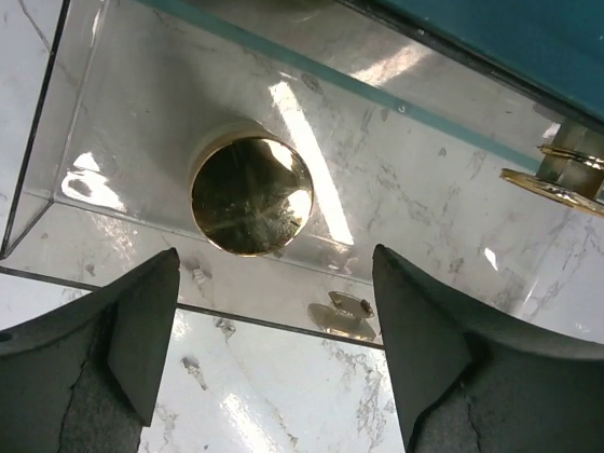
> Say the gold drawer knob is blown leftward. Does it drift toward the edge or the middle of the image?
the middle
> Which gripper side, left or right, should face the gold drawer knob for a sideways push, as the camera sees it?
right
